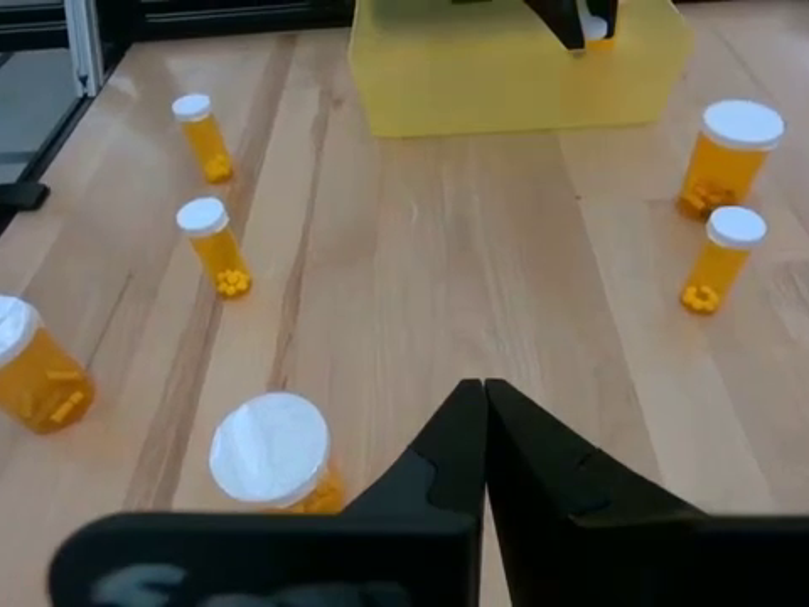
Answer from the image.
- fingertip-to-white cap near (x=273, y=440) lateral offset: Left by 6.9 centimetres
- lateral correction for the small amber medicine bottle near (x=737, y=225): Right
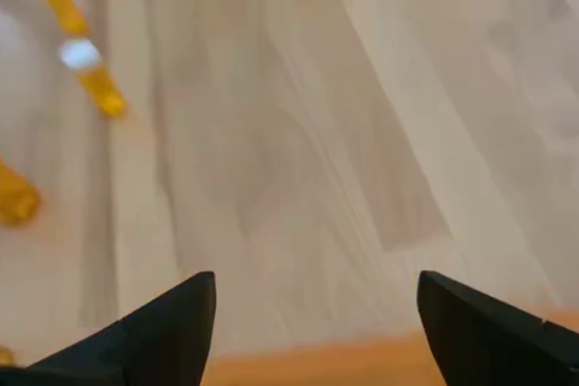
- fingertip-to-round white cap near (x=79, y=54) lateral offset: Left by 16.3 centimetres
